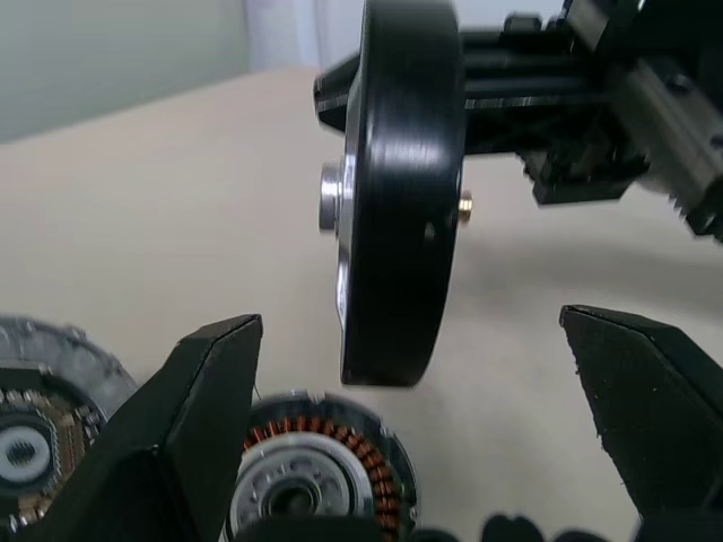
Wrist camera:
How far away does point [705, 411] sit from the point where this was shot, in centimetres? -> approx. 6.2 centimetres
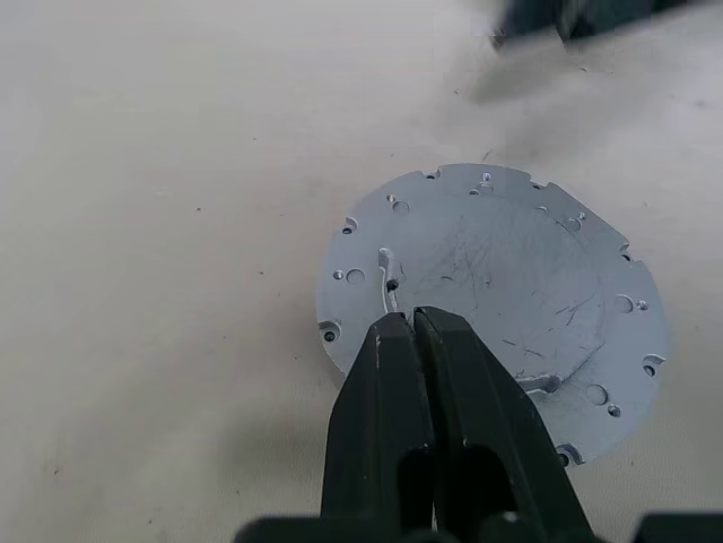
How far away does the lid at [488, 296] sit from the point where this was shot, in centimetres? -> approx. 11.8 centimetres
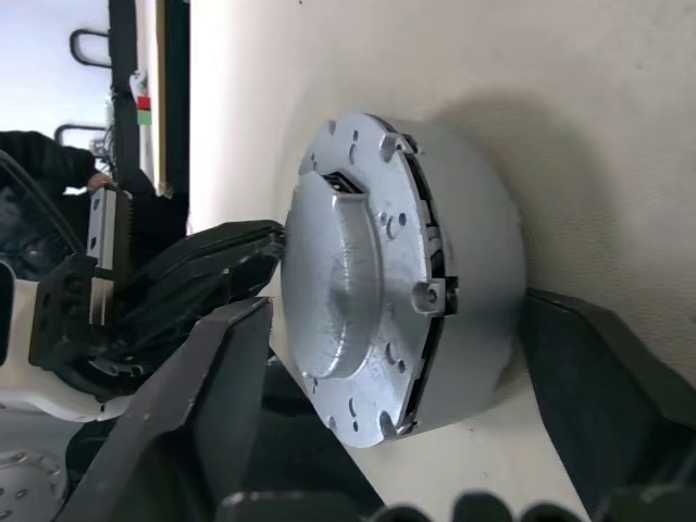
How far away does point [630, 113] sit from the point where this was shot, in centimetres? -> approx. 7.5 centimetres
